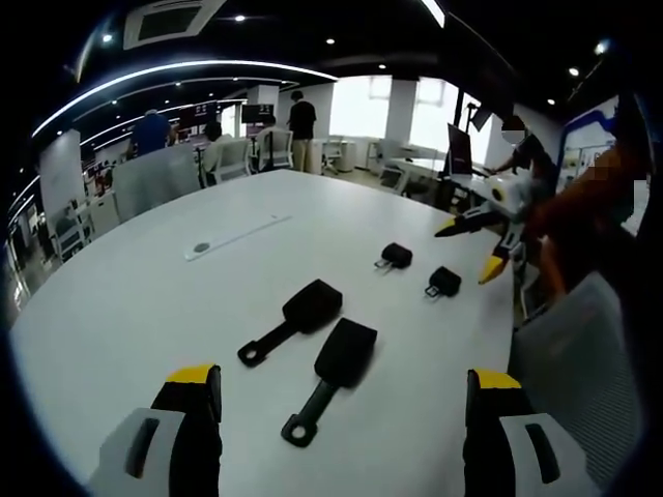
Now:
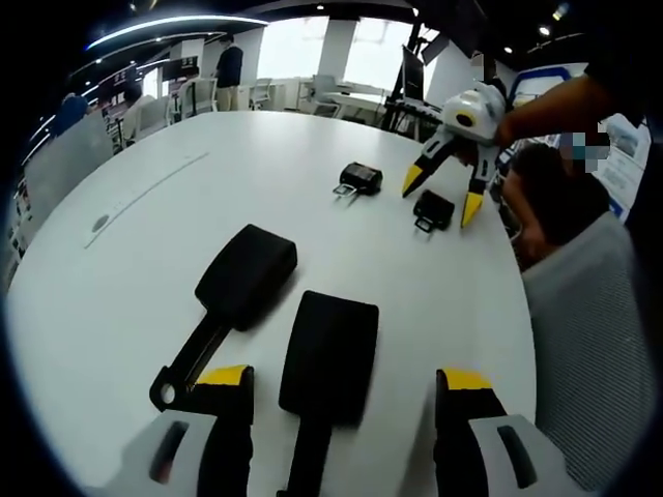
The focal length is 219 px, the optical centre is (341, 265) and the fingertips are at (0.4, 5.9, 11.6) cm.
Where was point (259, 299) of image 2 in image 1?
[317, 319]
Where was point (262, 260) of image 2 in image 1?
[323, 299]
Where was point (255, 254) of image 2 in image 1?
[319, 295]
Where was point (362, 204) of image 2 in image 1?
[393, 274]
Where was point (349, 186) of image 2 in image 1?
[386, 261]
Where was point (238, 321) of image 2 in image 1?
[303, 328]
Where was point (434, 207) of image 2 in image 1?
[443, 280]
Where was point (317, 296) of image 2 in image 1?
[347, 321]
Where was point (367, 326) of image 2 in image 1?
[369, 338]
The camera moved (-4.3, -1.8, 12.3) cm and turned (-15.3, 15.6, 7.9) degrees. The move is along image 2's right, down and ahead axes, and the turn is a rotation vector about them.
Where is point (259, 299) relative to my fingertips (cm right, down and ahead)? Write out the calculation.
Match in image 1: (317, 319)
Lens distortion: small
With the camera's turn undone = (317, 319) rotated by (15.3, -15.6, -7.9) degrees = (259, 268)
Shift in y = 268 - 299 = -31 px
Pixels from centre = 268 - 265 = 3 px
Depth = (focal length * move down - pixels from centre * move ahead) / shift = (219 * (-1.8) - 3 * 12.3) / (-31) = (-394.2 - 36.9) / (-31) = -431.1 / (-31) = 13.9 cm
Right of the camera ~ -5.5 cm
Down from the camera ~ 2.3 cm
Offset = (right, down, depth) - fingertips = (-5.5, 2.3, 13.9) - (0.4, 5.9, 11.6) = (-5.9, -3.6, 2.3) cm
Would closing now pinch that exact spot? no
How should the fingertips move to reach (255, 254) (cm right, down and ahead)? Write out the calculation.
Match in image 1: (319, 295)
Lens distortion: too large to triangulate
Depth ~ 14.7 cm
Right of the camera ~ -6.1 cm
Down from the camera ~ -0.8 cm
Offset = (right, down, depth) - fingertips = (-6.1, -0.8, 14.7) - (0.4, 5.9, 11.6) = (-6.5, -6.7, 3.1) cm
Would closing now pinch that exact spot? no
